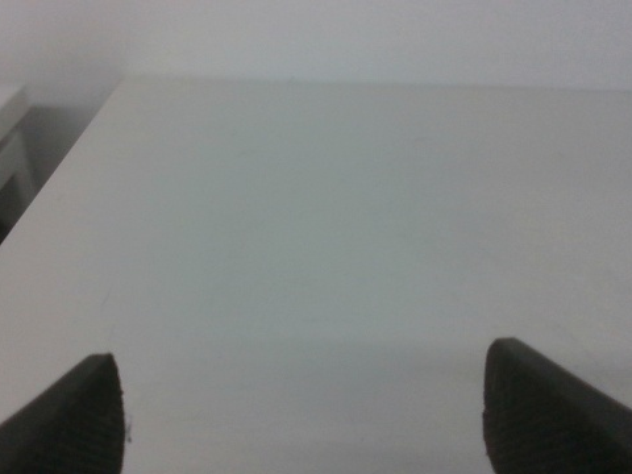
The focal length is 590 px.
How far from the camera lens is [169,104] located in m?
0.57

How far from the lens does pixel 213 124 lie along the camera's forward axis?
21.11 inches

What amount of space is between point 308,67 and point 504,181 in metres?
0.24

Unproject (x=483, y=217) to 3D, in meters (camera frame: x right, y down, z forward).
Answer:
(0.114, -0.013, 0.412)

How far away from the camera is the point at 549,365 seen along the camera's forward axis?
103mm

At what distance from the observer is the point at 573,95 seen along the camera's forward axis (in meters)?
0.60

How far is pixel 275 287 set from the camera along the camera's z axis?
34.4cm

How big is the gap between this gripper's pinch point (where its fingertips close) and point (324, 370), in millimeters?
177

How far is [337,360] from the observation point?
0.30 m

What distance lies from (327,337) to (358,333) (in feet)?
0.06

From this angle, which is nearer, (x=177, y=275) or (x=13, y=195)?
(x=177, y=275)

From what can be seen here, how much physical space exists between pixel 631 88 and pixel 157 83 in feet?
1.58

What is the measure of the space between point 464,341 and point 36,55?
514 millimetres

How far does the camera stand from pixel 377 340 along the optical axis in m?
0.31

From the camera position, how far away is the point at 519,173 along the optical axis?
0.47 meters

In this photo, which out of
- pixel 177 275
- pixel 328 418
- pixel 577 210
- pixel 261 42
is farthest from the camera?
pixel 261 42

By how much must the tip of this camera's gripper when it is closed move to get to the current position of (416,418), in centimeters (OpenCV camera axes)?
(4.6, 5.2, 15.1)

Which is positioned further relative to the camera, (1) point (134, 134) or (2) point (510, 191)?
(1) point (134, 134)

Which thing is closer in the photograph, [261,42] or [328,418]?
[328,418]

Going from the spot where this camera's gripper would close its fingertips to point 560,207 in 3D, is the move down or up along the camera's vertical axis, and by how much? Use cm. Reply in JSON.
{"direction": "up", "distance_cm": 5.0}

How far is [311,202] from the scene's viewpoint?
0.42m

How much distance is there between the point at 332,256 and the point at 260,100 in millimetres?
264

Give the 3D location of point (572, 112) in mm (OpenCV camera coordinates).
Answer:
(237, -116, 565)

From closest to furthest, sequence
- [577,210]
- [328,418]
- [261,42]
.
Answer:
[328,418], [577,210], [261,42]

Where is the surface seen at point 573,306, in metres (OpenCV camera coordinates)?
(0.143, 0.038, 0.337)

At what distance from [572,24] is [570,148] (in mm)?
149

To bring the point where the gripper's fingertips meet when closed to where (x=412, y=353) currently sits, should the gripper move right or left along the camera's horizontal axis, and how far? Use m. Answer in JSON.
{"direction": "right", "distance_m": 0.049}
